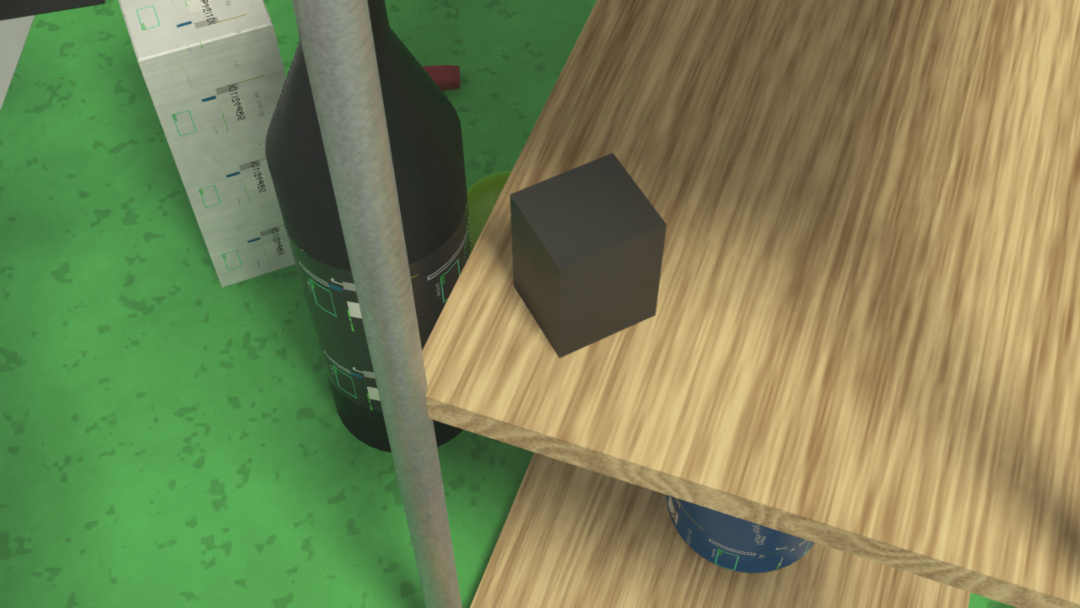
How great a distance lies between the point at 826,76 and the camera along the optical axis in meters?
0.43

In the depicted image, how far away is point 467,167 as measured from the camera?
713 mm

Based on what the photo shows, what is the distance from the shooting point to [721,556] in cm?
54.4

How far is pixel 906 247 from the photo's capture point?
1.264 ft

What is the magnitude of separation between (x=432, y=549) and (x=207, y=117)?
0.25 metres

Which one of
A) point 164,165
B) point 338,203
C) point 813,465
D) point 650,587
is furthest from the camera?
point 164,165

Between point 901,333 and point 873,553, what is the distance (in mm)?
69

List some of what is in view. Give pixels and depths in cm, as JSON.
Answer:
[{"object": "box", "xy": [218, 120], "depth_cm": 57.2}]

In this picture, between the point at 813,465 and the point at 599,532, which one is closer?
the point at 813,465

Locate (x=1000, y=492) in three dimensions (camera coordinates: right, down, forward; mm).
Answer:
(126, 52, 336)

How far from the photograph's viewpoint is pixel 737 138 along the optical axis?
412 millimetres

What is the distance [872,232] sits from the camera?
0.39 metres

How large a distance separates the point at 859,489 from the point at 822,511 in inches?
0.50

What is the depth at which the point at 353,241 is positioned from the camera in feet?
0.95

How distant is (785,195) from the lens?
398 mm

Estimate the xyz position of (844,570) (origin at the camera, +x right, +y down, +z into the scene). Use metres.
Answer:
(0.138, 0.120, 0.556)

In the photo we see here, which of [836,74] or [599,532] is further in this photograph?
[599,532]

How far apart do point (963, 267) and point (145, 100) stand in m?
0.53
